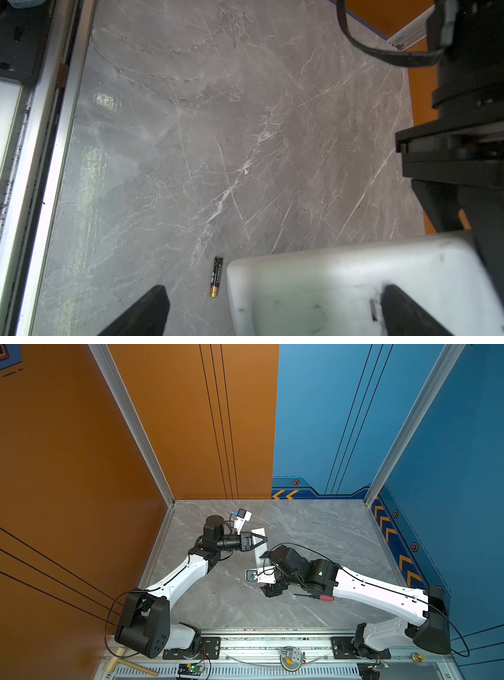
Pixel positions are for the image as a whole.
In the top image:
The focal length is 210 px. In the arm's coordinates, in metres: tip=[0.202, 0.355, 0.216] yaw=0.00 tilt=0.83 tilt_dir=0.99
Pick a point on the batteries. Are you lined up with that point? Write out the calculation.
Batteries: pixel (216, 276)
Where the gripper would land, going straight down: (265, 290)
Offset right in the picture ≈ 0.032 m (measured in the arm's xy plane; from this camera angle, the point appears left of the landing spot)
Offset up in the picture ≈ -0.033 m (measured in the arm's xy plane; from this camera angle, the point appears above the landing spot)
Picture right, in the arm's axes = (cos(yaw), sin(yaw)) = (cos(0.00), sin(0.00)) = (1.000, 0.000)
Picture up, in the arm's axes = (-sin(yaw), cos(yaw)) = (0.000, 1.000)
Move = offset right × picture right + offset up × picture up = 0.032 × (1.000, 0.000) + (-0.033) × (0.000, 1.000) = (0.032, -0.033) m
New position = tip + move = (0.202, 0.355) + (0.032, -0.033) = (0.234, 0.322) m
Length of the move = √(0.032² + (-0.033)²) = 0.046 m
Lined up (within 0.02 m)? 0.046 ≥ 0.02, so no
